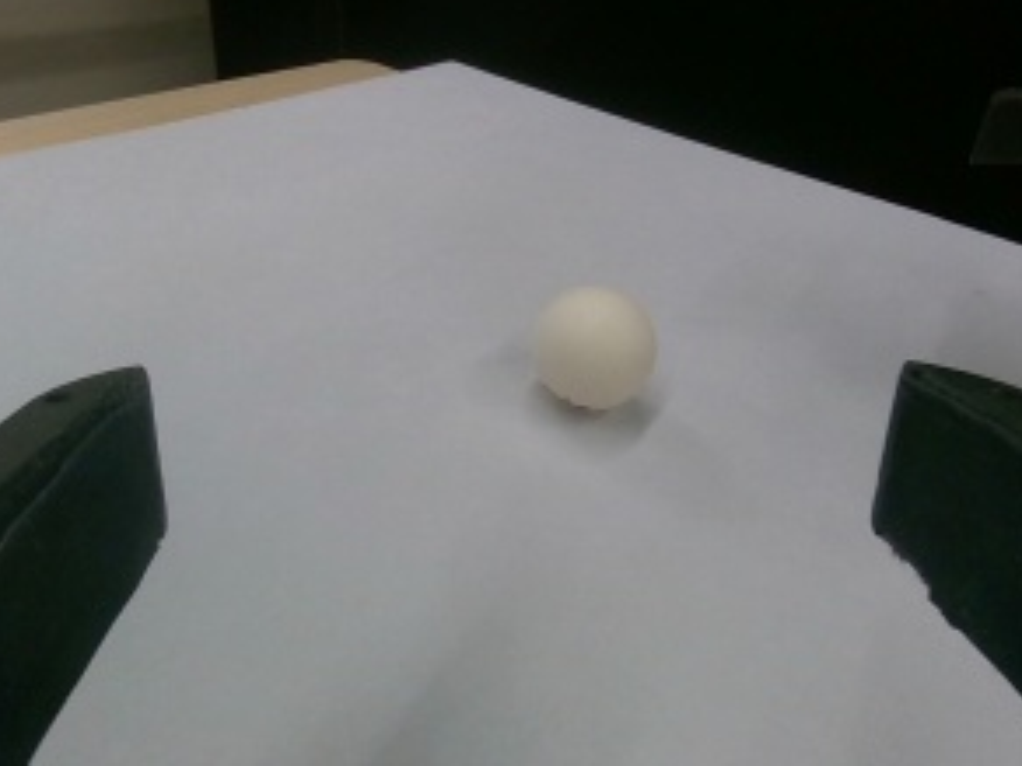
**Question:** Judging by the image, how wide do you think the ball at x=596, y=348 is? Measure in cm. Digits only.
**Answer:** 3.8

